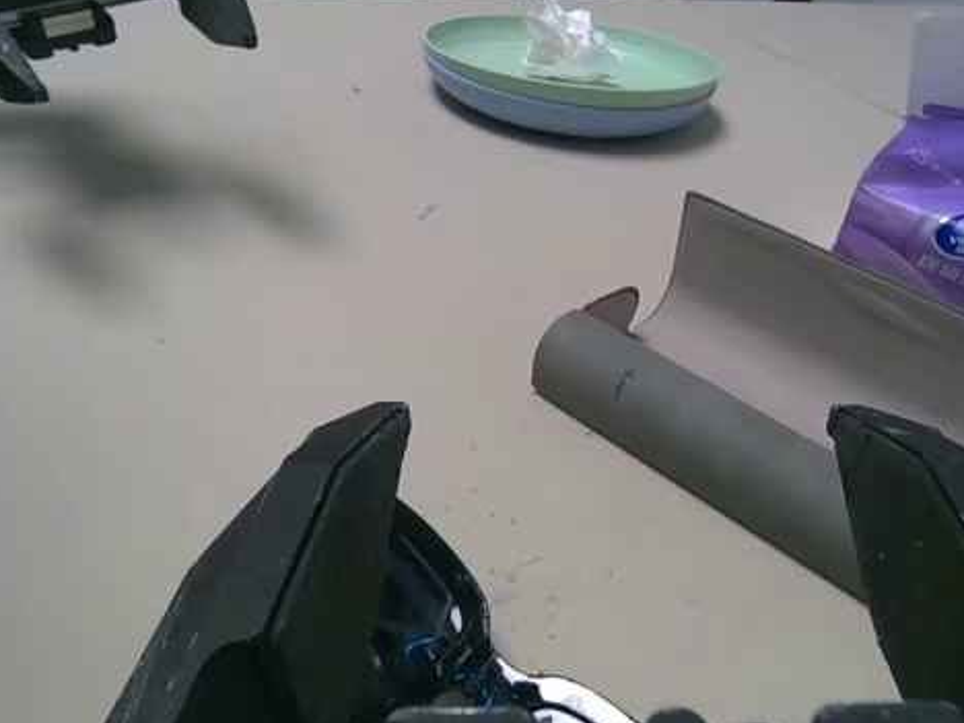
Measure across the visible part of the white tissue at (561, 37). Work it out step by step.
True size ≈ 4.5 cm
Endpoints: (530, 37), (602, 37)
Size in the image = 602 - 530 = 72 px
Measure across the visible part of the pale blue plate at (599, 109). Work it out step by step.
True size ≈ 14.4 cm
Endpoints: (442, 88), (684, 121)
Size in the image = √((684 - 442)² + (121 - 88)²) = 244 px
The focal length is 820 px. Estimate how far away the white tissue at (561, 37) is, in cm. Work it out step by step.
Depth = focal length · true size / size in the image = 820 · 4.5 / 72 = 51.2 cm
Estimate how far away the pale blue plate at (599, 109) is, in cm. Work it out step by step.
Depth = focal length · true size / size in the image = 820 · 14.4 / 244 = 48.4 cm
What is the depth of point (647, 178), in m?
0.448
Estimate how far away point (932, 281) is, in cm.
36.3
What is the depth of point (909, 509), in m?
0.099
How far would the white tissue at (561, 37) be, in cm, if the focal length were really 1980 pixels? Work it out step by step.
Depth = focal length · true size / size in the image = 1980 · 4.5 / 72 = 123.8 cm
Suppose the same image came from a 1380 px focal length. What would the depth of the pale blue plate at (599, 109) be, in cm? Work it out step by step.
Depth = focal length · true size / size in the image = 1380 · 14.4 / 244 = 81.4 cm
